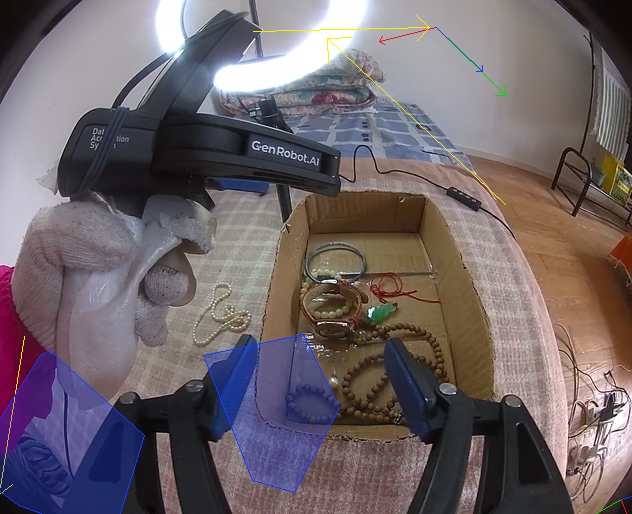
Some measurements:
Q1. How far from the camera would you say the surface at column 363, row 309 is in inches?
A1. 9.7 in

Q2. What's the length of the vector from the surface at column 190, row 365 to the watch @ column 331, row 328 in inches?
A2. 6.3 in

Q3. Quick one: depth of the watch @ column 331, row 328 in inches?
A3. 8.5 in

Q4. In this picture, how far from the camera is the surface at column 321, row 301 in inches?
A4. 10.2 in

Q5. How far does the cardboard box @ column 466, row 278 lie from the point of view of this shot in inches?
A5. 7.6 in

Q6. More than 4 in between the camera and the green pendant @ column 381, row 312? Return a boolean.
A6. True

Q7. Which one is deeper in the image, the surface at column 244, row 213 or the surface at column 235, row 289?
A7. The surface at column 244, row 213

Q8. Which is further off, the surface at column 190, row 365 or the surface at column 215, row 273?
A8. The surface at column 215, row 273

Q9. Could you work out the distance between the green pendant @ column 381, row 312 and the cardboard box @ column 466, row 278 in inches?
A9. 3.6 in

